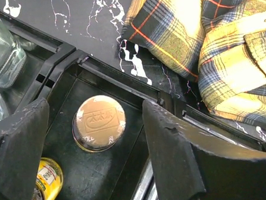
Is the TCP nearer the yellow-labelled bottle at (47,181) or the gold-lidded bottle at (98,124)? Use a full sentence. Relative to the fingertips, the closer of the yellow-labelled bottle at (47,181) and the gold-lidded bottle at (98,124) is the gold-lidded bottle.
